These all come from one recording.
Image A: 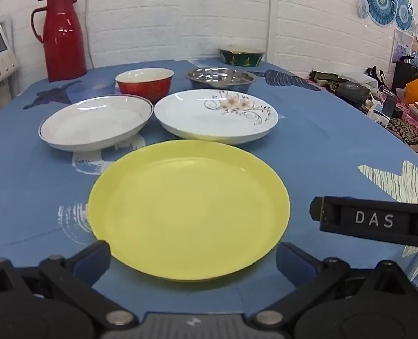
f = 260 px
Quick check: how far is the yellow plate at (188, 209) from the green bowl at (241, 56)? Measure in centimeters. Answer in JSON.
{"value_cm": 68.2}

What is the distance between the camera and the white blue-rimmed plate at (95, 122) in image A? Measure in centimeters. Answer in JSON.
{"value_cm": 37.1}

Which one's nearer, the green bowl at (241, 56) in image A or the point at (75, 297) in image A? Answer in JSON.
{"value": "point at (75, 297) in image A"}

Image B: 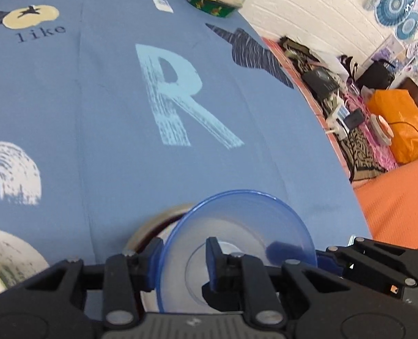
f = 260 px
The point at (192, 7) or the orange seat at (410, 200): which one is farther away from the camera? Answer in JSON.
{"value": "orange seat at (410, 200)"}

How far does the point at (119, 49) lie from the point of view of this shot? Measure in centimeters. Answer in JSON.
{"value_cm": 33.8}

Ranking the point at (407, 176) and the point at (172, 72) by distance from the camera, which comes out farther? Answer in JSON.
{"value": "point at (407, 176)"}

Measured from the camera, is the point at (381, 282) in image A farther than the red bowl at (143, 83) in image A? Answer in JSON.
{"value": false}

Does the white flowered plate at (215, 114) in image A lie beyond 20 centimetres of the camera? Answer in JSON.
{"value": true}

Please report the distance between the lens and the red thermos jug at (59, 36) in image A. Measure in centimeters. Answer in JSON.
{"value_cm": 60.7}

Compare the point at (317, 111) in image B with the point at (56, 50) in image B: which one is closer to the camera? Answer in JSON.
{"value": "point at (56, 50) in image B"}

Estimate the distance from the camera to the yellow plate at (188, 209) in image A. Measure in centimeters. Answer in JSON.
{"value_cm": 23.5}

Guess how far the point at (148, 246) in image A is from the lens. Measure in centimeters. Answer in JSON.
{"value_cm": 19.7}

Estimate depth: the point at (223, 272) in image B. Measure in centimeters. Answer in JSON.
{"value_cm": 9.6}

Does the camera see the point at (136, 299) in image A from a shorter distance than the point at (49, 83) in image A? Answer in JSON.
{"value": true}

